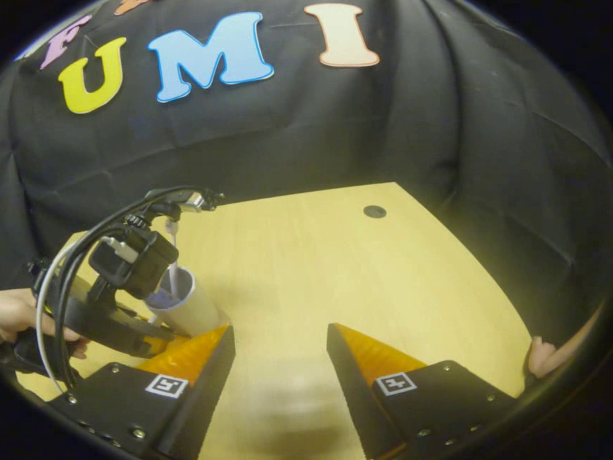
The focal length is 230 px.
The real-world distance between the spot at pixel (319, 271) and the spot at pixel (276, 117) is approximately 43 centimeters.
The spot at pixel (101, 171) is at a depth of 47 centimeters.
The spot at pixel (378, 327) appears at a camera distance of 30 centimeters.
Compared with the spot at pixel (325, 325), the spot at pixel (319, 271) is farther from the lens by 9 centimeters.
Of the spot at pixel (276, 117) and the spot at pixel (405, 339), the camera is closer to the spot at pixel (405, 339).
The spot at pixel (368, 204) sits 57 centimeters from the camera.
